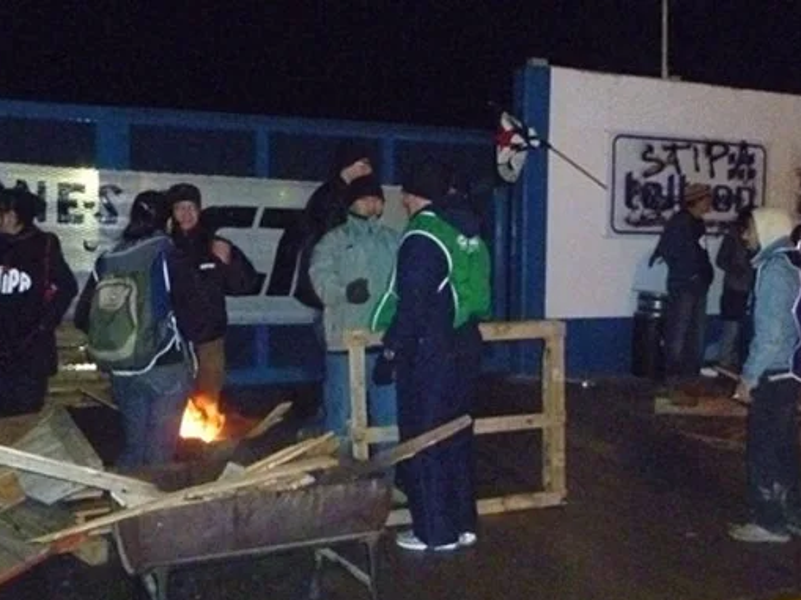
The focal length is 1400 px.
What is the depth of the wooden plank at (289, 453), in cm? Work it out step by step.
Opposite edges: (248, 473), (333, 433)
True size ≈ 38.7 cm
Size in the image = √((333 - 248)² + (473 - 433)²) = 94 px
Depth = focal length × true size / size in the image = 1400 × 38.7 / 94 = 576.4 cm
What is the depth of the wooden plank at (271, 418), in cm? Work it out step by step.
Opposite edges: (250, 439), (291, 401)
True size ≈ 28.8 cm
Size in the image = √((291 - 250)² + (439 - 401)²) = 56 px
Depth = focal length × true size / size in the image = 1400 × 28.8 / 56 = 720.0 cm
